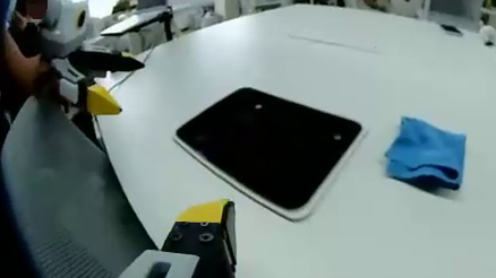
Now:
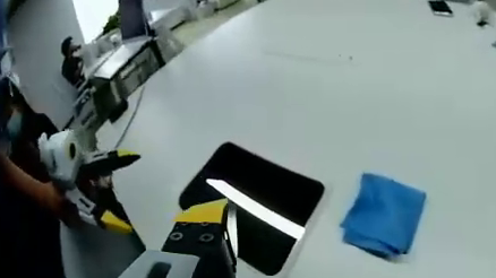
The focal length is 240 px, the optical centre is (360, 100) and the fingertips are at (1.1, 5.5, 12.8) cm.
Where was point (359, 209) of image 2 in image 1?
[402, 144]
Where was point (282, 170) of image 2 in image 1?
[310, 109]
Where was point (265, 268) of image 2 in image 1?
[287, 203]
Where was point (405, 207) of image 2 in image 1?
[450, 144]
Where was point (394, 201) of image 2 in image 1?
[439, 137]
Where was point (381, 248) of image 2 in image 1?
[435, 172]
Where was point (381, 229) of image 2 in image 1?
[432, 156]
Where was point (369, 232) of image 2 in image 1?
[417, 162]
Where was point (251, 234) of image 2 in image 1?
[269, 169]
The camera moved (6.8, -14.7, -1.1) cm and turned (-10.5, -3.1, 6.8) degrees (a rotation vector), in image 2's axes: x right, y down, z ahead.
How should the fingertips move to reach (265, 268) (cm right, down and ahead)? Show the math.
In image 1: (287, 203)
Lens distortion: too large to triangulate
Depth ≈ 22.7 cm
Right of the camera ≈ -11.8 cm
Down from the camera ≈ 20.9 cm
Offset = (right, down, depth) - fingertips = (-11.8, 20.9, 22.7) - (1.1, 5.5, 12.8) = (-12.9, 15.4, 9.9) cm
Is that point where the fingertips would close? no
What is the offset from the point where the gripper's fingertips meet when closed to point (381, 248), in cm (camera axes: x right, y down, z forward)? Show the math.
In image 1: (435, 172)
Lens distortion: too large to triangulate
Depth ≈ 23.5 cm
Right of the camera ≈ 2.4 cm
Down from the camera ≈ 16.8 cm
Offset = (right, down, depth) - fingertips = (2.4, 16.8, 23.5) - (1.1, 5.5, 12.8) = (1.3, 11.3, 10.7) cm
Is that point where the fingertips would close? no
